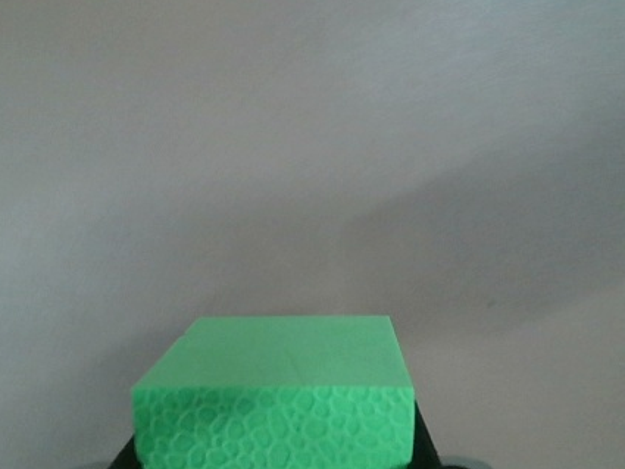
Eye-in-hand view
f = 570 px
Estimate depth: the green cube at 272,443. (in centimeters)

12 centimeters

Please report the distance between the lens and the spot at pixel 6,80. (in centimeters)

26 centimeters

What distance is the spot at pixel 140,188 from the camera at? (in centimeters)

26 centimeters

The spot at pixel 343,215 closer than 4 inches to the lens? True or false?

false

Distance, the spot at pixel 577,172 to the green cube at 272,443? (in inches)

8 inches

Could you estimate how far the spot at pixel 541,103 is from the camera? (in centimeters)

25 centimeters

